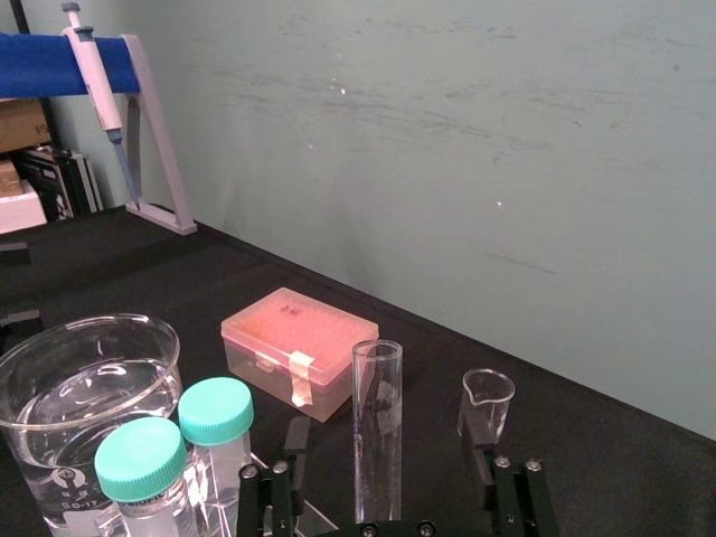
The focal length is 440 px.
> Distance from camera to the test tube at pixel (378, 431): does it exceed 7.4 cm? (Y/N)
Y
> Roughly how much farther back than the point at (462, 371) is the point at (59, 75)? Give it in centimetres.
11.0
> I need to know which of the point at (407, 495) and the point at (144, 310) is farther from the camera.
point at (144, 310)
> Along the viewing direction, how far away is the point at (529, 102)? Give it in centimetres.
61.3
